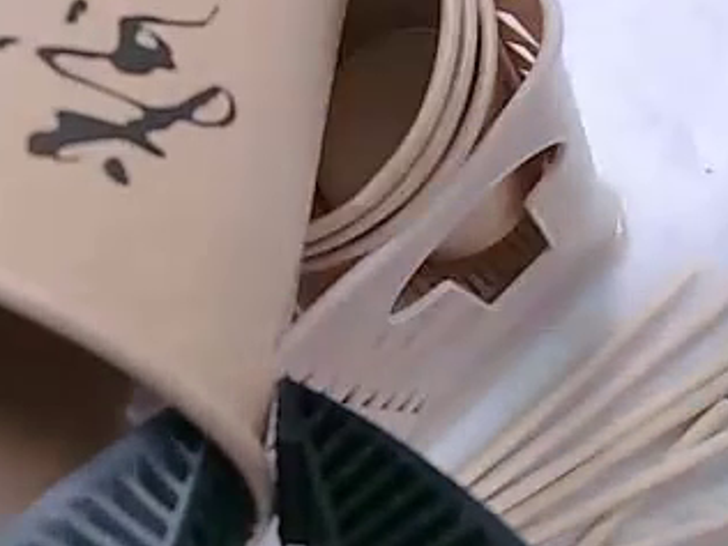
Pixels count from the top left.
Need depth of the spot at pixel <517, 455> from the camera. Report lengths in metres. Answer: The spot at pixel <517, 455> sits about 0.303 metres away.
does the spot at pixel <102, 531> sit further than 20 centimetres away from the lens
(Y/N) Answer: N
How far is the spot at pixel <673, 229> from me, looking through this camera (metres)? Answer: Close to 0.298 metres.
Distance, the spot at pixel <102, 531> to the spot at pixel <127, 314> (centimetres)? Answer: roughly 2.2 centimetres
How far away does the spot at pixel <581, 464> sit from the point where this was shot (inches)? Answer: It's roughly 11.8 inches from the lens.
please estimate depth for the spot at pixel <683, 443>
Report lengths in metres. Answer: About 0.294 metres from the camera.
